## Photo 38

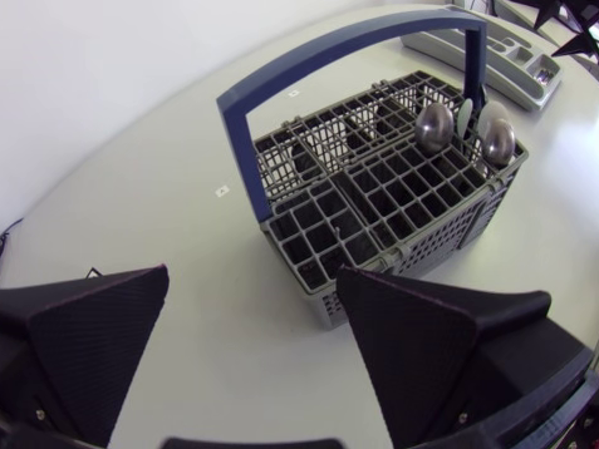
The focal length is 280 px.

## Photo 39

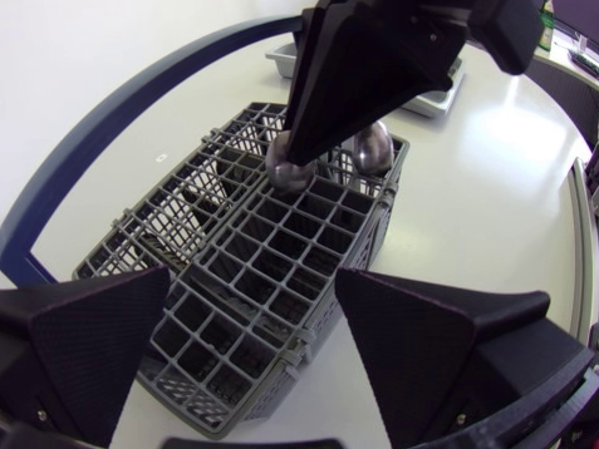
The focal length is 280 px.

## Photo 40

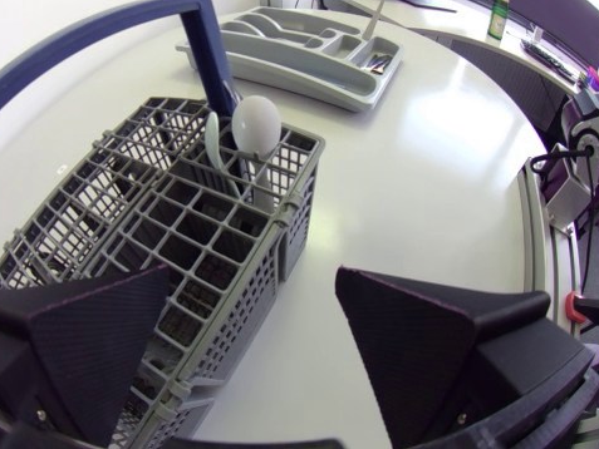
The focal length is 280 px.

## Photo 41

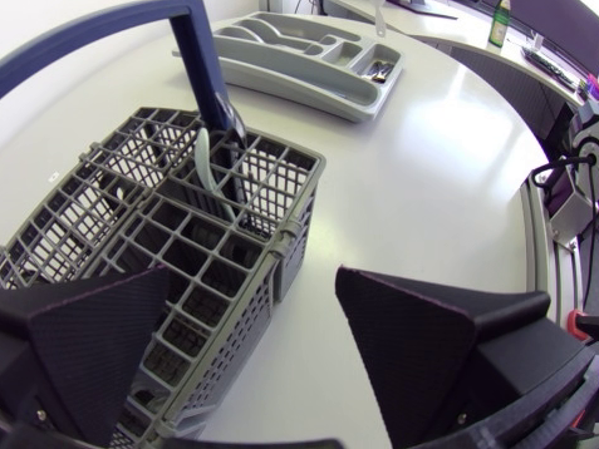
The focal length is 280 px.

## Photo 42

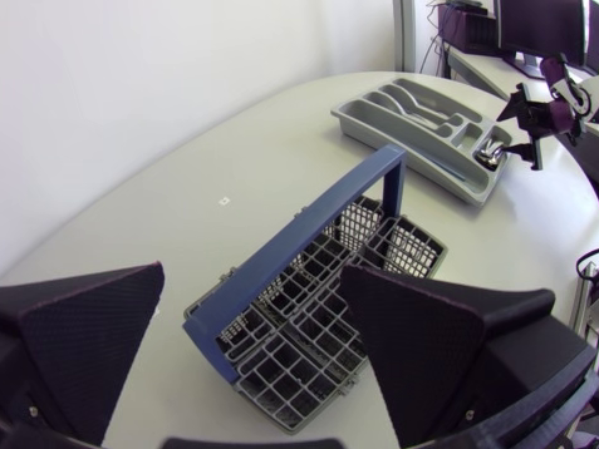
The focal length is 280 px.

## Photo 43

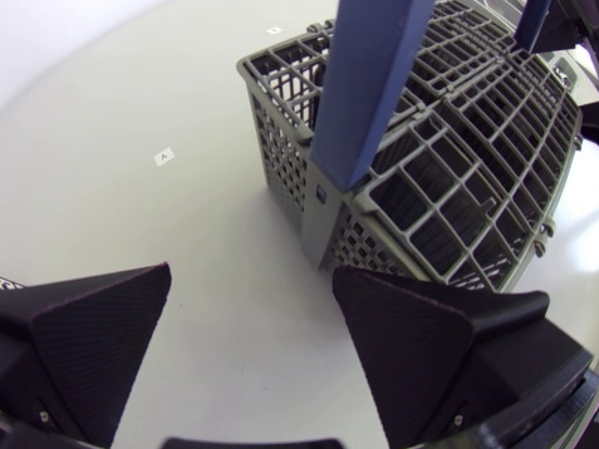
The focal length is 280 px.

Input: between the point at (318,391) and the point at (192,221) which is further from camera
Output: point at (192,221)
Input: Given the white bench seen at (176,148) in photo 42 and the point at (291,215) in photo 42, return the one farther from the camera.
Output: white bench seen at (176,148) in photo 42
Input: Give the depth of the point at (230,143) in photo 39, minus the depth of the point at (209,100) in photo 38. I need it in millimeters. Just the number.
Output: -320
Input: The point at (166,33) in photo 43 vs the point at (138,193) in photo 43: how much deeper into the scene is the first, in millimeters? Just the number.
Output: 104
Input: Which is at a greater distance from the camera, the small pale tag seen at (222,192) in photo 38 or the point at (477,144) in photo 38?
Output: small pale tag seen at (222,192) in photo 38
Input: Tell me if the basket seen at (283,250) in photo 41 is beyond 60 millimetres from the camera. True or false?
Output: True
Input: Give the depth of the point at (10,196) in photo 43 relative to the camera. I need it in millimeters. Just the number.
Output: 216
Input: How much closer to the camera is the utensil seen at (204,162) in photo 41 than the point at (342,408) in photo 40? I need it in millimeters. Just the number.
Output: 61
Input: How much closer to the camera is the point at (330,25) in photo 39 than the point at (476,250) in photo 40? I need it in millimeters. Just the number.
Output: 181
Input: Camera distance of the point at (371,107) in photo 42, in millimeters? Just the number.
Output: 571
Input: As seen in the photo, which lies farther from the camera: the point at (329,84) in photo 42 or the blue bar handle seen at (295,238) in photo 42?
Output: point at (329,84) in photo 42
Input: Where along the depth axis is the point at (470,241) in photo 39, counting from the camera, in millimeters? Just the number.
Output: 270
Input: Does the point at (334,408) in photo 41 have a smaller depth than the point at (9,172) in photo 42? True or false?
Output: True
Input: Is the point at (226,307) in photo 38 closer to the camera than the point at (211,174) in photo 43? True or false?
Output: False
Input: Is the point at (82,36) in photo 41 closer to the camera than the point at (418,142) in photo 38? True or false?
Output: True
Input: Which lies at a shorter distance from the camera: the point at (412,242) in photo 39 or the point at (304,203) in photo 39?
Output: point at (304,203) in photo 39
